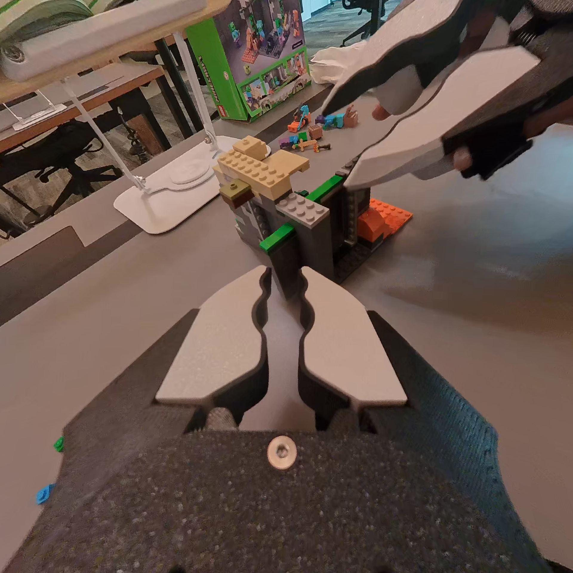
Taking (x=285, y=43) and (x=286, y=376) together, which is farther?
(x=285, y=43)

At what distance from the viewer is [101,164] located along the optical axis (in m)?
2.386

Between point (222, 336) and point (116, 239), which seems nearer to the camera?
point (222, 336)

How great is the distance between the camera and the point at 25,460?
0.177 metres

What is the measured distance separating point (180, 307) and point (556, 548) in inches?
10.75

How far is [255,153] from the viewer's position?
0.583ft

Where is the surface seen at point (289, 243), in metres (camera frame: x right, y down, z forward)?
(0.002, -0.029, 0.160)

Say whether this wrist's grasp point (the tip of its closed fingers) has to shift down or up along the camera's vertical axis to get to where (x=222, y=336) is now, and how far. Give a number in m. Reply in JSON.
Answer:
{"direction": "down", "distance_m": 0.026}

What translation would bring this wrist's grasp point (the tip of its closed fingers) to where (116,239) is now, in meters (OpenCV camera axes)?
(-0.227, -0.054, 0.179)

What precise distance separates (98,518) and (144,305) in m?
0.233

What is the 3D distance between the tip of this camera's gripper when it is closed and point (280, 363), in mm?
77

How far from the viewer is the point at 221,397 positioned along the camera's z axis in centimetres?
6.4

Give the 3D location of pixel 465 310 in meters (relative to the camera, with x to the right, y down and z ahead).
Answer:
(0.131, 0.017, 0.175)

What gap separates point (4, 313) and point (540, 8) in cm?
49.3

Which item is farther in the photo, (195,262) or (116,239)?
(116,239)

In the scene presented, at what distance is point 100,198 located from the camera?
15.91 inches

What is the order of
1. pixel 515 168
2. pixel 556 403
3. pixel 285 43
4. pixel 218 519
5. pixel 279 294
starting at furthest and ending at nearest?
1. pixel 285 43
2. pixel 515 168
3. pixel 279 294
4. pixel 556 403
5. pixel 218 519

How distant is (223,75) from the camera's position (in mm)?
414

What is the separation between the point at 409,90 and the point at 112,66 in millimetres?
2106

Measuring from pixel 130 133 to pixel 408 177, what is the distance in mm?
2805

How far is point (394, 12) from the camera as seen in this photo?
144 mm

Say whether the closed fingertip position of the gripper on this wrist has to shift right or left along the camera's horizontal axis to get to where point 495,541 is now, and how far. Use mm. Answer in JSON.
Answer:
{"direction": "right", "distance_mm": 35}

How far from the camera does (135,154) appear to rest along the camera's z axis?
232.5 cm

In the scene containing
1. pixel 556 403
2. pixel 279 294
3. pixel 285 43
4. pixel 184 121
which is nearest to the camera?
pixel 556 403

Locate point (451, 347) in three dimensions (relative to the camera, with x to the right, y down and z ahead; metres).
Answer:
(0.112, 0.041, 0.163)

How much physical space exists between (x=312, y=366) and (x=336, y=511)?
0.111 ft

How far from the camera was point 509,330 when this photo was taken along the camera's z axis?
6.35 inches
